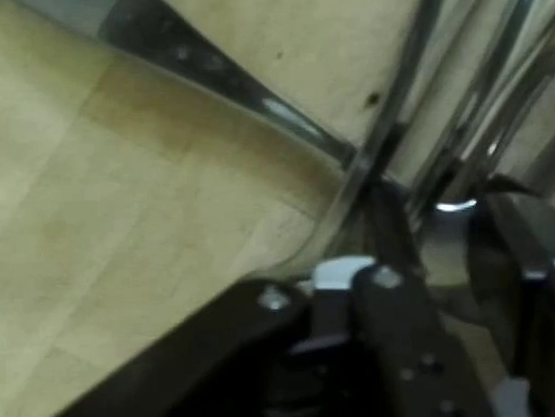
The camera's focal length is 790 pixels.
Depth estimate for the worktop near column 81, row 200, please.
roughly 17.3 centimeters

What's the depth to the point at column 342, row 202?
roughly 18.0 centimeters

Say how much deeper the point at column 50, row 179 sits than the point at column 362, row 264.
roughly 3.4 centimeters

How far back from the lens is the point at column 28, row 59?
roughly 15.7 centimeters

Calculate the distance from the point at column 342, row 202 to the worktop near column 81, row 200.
roughly 5.7 centimeters

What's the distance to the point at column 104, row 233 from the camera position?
roughly 17.7 centimeters

